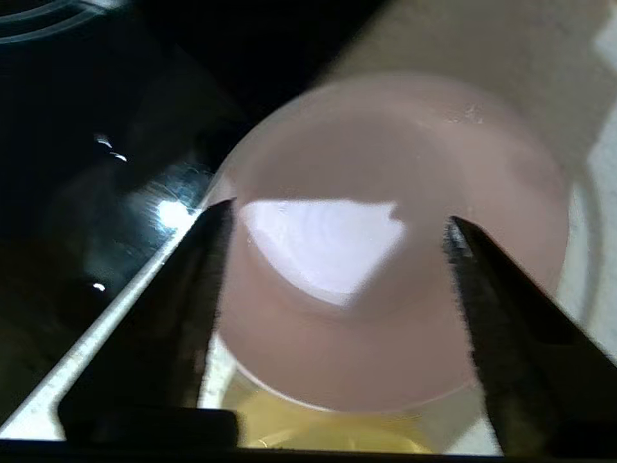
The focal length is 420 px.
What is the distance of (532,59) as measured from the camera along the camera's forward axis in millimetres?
159

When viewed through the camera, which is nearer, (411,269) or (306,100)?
(306,100)

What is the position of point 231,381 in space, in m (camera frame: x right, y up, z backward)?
(-0.037, -0.071, -0.198)

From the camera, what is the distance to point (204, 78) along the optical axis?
0.479 ft

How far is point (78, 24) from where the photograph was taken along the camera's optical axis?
134 millimetres

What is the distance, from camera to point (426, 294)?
0.189 m

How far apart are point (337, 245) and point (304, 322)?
38 millimetres

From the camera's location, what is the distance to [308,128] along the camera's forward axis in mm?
158

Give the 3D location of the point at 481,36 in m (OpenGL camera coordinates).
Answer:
(0.063, 0.071, -0.153)

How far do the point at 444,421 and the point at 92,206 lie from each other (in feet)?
0.684

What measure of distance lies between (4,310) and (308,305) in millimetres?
127

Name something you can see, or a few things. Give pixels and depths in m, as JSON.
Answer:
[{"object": "upturned pale pink plastic bowl", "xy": [382, 257], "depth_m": 0.182}]

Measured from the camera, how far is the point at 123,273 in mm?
170

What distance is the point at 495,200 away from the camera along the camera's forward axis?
0.562 ft

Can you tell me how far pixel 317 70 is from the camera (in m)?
0.150

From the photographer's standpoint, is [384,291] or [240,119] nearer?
[240,119]

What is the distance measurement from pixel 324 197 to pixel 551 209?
84mm
